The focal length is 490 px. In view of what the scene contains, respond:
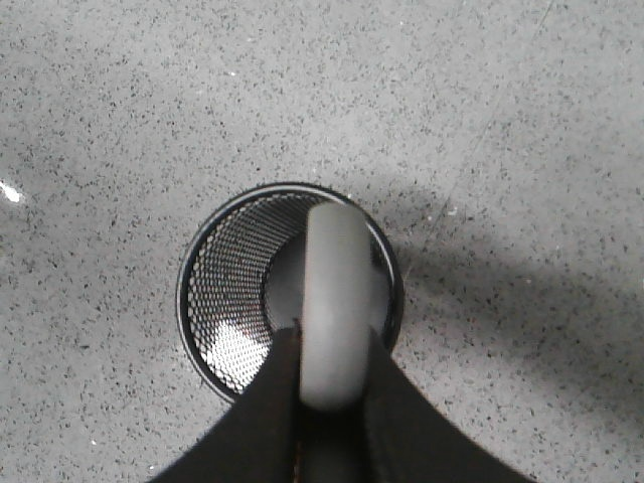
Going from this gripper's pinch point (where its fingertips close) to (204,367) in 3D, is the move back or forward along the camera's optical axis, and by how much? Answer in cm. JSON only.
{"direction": "forward", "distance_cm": 7.6}

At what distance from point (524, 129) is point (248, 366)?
0.639ft

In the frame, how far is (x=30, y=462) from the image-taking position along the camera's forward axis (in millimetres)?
302

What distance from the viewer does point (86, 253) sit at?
31.5 cm

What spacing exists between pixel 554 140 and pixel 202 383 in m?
0.242

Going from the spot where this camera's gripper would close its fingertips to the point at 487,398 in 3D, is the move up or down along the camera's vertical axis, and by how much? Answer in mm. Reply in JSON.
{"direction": "down", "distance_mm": 56}

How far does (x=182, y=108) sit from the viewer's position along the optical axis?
31.7 cm

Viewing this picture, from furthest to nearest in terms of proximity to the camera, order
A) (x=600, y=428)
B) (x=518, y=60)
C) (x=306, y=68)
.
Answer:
(x=306, y=68) → (x=518, y=60) → (x=600, y=428)

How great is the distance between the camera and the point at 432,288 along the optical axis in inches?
10.73

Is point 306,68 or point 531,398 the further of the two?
point 306,68

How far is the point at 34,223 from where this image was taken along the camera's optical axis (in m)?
0.325

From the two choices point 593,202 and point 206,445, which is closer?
point 206,445

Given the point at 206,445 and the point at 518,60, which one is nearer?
the point at 206,445

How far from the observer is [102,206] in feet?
1.043

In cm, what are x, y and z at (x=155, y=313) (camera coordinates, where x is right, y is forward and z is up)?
(-10.4, 30.1, -5.0)

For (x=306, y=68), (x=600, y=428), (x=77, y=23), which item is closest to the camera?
(x=600, y=428)

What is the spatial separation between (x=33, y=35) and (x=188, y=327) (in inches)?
10.82

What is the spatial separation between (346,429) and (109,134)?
29.6 centimetres

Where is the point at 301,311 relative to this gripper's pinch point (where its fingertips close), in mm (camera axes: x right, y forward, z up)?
(-15, 165, -14)

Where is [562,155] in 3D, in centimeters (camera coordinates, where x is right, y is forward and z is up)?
(12.9, 27.0, 4.1)

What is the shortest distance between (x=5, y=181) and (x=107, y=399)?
163 mm

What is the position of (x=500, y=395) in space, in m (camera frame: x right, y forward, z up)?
(0.091, 0.258, -0.086)

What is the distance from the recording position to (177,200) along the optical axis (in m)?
0.309

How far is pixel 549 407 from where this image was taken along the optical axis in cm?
25.3

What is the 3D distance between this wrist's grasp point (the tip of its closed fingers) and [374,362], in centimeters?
2.6

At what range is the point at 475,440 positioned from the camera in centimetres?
25.8
